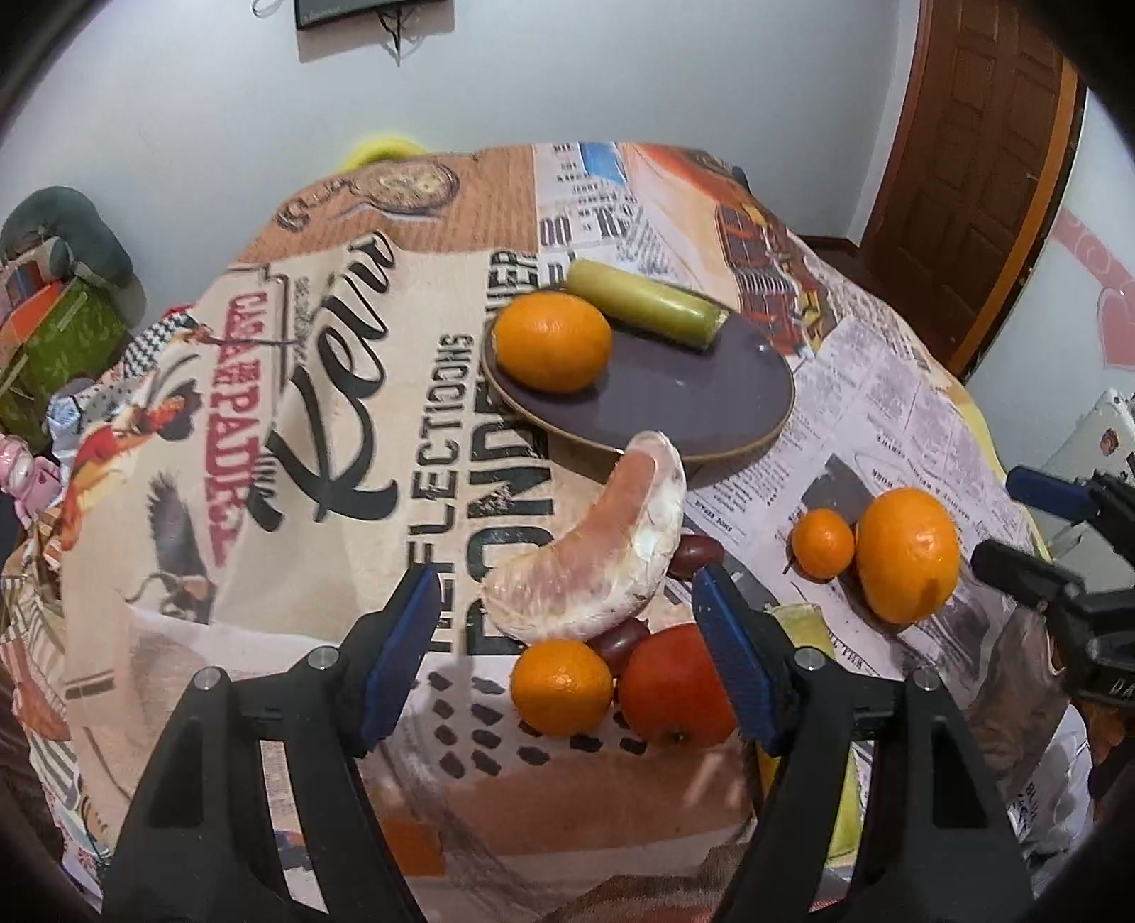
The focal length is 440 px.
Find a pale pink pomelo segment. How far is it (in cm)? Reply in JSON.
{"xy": [569, 588], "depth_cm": 16.2}
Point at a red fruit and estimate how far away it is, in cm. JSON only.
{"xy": [672, 694], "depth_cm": 12.2}
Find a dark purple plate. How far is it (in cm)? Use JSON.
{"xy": [723, 402], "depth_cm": 24.8}
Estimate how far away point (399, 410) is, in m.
0.24
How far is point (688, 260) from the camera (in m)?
0.35
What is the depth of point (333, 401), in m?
0.23
